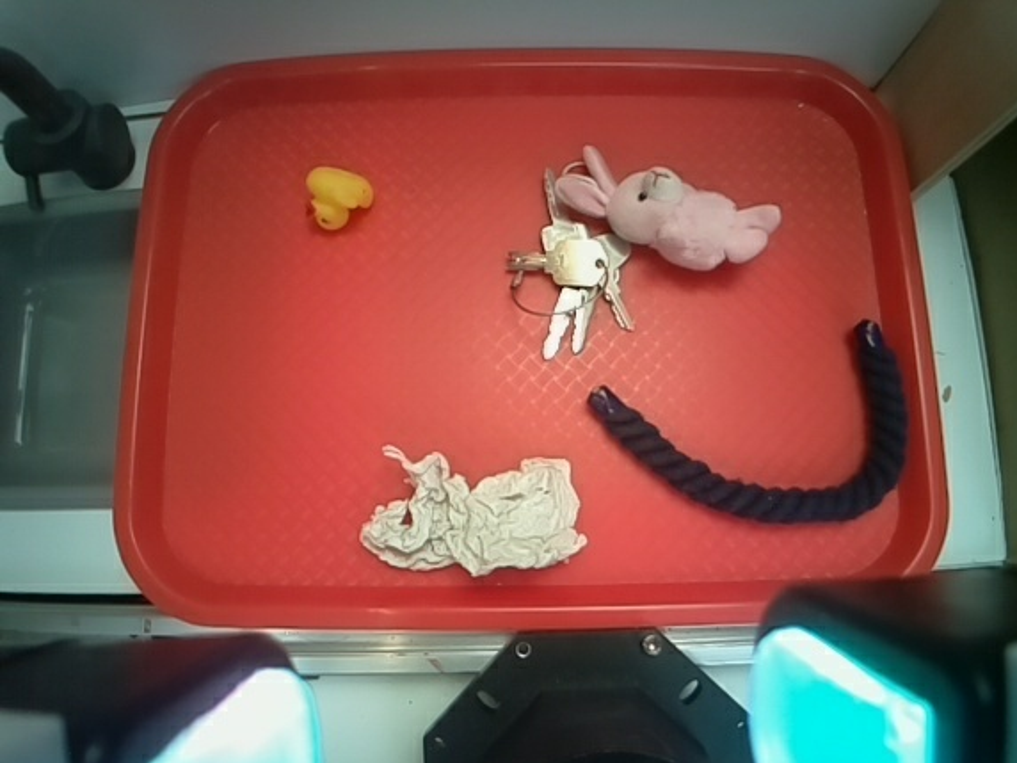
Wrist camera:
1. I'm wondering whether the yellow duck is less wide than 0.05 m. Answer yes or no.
Yes
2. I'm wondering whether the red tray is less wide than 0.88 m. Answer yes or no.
Yes
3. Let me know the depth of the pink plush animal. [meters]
0.272 m
